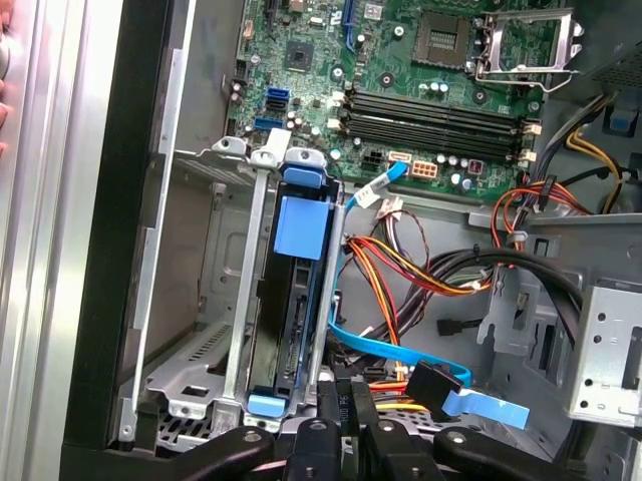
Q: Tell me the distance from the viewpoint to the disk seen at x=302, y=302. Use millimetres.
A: about 187 mm
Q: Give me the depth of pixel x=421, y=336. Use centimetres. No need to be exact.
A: about 34 cm
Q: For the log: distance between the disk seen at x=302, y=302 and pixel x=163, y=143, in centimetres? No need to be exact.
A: about 9 cm
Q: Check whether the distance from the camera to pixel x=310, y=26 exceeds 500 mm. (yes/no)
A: no
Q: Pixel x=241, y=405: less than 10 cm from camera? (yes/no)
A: no
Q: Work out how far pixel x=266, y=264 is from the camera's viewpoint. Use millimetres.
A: about 185 mm
